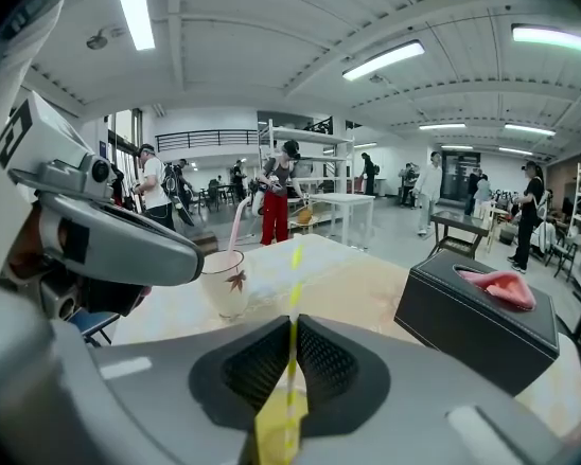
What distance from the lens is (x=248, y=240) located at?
288.3 cm

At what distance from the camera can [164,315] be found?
0.796ft

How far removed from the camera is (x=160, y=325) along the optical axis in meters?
0.22

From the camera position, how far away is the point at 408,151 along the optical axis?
4.34m

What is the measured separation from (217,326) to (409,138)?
6586 millimetres

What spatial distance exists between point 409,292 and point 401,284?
0.414ft

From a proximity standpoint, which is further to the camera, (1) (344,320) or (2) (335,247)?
(2) (335,247)

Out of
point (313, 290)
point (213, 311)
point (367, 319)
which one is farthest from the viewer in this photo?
point (313, 290)

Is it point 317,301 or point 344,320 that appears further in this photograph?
point 317,301

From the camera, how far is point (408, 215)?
3762 mm

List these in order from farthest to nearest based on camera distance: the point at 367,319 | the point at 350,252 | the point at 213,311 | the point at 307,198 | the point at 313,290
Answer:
1. the point at 307,198
2. the point at 350,252
3. the point at 313,290
4. the point at 213,311
5. the point at 367,319

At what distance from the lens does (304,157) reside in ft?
9.21

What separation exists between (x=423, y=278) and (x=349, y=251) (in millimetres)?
285

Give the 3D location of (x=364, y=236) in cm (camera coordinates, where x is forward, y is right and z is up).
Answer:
(263.3, 127.6, -6.7)

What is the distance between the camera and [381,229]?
2943 millimetres

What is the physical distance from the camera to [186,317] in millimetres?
242

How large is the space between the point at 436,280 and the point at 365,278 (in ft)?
0.59

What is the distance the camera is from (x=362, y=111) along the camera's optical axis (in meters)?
3.44

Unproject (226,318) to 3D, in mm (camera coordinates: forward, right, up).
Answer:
(245, -111, -146)

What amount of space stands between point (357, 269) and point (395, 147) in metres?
6.22

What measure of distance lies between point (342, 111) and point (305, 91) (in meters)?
1.22

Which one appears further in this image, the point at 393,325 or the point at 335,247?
the point at 335,247

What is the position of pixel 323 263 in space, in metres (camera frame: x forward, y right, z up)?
(0.398, 0.085, -0.078)
